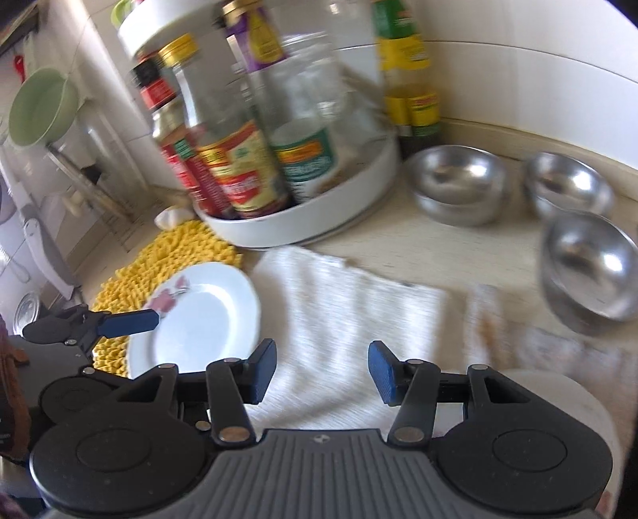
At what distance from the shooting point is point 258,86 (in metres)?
0.224

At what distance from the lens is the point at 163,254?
39.9 centimetres

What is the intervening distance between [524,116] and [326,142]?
0.280 meters

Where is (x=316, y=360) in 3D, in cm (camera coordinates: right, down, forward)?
(-0.4, 6.8, 23.9)

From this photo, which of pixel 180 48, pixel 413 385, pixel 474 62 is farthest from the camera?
pixel 474 62

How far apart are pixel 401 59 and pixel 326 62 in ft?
0.315

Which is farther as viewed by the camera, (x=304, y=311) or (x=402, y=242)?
(x=402, y=242)

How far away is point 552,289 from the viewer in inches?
6.53

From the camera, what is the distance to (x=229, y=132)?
0.791ft

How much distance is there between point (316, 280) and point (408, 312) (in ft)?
0.328

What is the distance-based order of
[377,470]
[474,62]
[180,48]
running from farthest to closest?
[474,62] > [180,48] > [377,470]

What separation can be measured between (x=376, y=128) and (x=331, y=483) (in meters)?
0.389

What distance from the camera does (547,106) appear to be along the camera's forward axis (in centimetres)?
25.0

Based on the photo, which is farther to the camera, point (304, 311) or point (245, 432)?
point (304, 311)

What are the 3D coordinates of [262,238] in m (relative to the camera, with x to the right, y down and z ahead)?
(-0.065, -0.043, 0.327)

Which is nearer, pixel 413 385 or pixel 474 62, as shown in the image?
pixel 413 385

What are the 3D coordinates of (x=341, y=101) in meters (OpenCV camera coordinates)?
(0.023, -0.194, 0.286)

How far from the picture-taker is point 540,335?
19.0 centimetres

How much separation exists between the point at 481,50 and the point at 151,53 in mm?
412

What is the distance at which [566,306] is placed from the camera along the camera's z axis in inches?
6.10

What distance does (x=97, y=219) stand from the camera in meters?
0.591

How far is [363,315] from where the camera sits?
0.830 ft
